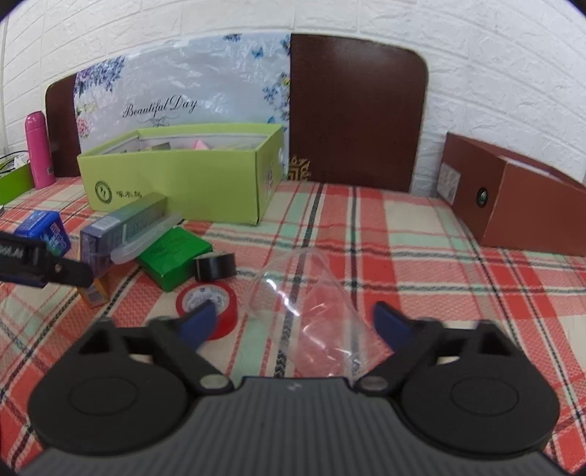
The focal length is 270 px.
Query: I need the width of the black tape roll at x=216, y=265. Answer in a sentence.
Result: The span of the black tape roll at x=216, y=265 from edge to edge is 1.0 inches.
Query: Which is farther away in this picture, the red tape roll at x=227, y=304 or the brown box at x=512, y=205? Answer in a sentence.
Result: In this photo, of the red tape roll at x=227, y=304 and the brown box at x=512, y=205, the more distant one is the brown box.
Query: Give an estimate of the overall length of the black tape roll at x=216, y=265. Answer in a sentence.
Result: Physically, the black tape roll at x=216, y=265 is about 1.4 inches in length.
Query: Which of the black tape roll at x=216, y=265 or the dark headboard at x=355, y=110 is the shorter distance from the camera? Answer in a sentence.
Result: The black tape roll at x=216, y=265 and the dark headboard at x=355, y=110 differ in depth, and the closer of them is the black tape roll.
